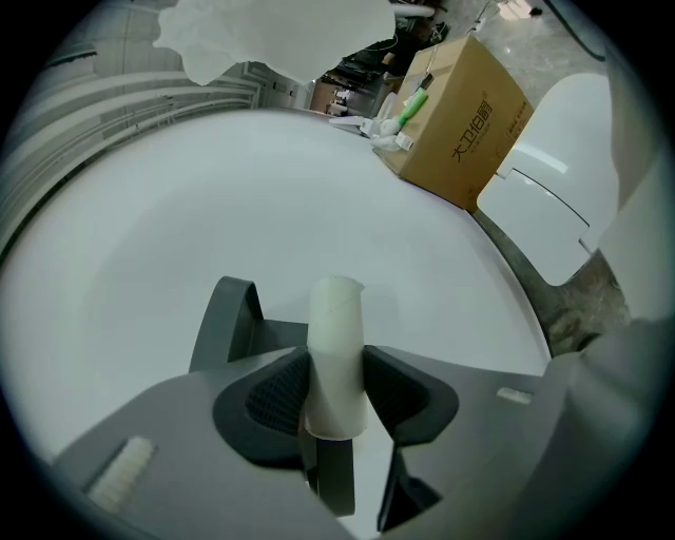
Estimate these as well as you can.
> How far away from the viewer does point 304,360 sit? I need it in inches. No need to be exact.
Roughly 4 inches.
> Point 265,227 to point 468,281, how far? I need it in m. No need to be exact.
Estimated: 0.47 metres.
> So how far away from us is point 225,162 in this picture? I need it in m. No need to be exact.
About 0.37 metres from the camera.
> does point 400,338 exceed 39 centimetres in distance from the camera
no
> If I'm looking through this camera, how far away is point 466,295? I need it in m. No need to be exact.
0.29 metres from the camera.
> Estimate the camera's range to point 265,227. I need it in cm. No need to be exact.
About 26 centimetres from the camera.
